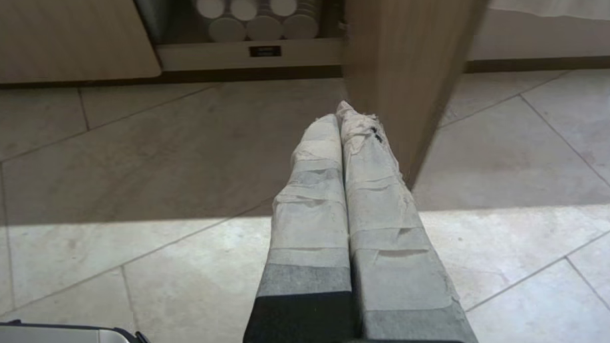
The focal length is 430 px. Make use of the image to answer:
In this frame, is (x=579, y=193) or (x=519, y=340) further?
(x=579, y=193)

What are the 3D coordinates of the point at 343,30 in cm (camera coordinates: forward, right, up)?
(91.9, 8.4, 30.8)

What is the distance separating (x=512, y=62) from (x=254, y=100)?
62.2 cm

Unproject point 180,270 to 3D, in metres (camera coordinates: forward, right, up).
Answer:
(0.793, -0.227, -0.180)

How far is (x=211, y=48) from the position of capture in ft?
3.088

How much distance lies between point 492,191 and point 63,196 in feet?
2.878

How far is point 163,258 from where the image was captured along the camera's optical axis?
0.804 meters

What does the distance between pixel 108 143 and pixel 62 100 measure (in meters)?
0.191

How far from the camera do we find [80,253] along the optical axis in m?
0.814

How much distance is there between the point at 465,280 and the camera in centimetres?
77.9

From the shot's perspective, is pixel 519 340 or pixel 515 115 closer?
pixel 519 340

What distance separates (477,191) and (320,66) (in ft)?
1.473

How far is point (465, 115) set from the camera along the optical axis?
3.198 ft

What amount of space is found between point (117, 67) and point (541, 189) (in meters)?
0.945

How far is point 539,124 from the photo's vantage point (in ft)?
3.139

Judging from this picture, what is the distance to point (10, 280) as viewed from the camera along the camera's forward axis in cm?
78.8

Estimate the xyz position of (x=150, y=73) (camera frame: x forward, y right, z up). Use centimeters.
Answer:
(96.2, -35.2, 22.4)

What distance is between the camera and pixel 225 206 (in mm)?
859

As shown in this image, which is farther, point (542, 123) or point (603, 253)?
point (542, 123)

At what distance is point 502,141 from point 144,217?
2.529 ft

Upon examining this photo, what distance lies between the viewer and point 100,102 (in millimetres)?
1001
